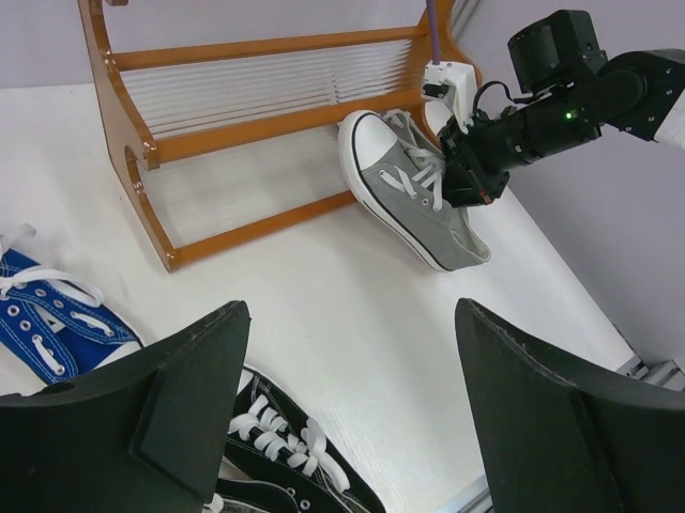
Operator: Suppose the image is rotated so its right edge becomes the top edge. Would the grey sneaker @ (393,168) be above or below the black shoe @ (279,446)?
Robot: Above.
Operator: Scanning the photo from the right edge inward, does the grey sneaker @ (393,168) show up later than the blue sneaker @ (58,328)?
Robot: No.
Operator: Filling the blank in 'the black shoe @ (279,446) is to the ___ of the blue sneaker @ (58,328)', which word makes it true, right or left?
Robot: Right.
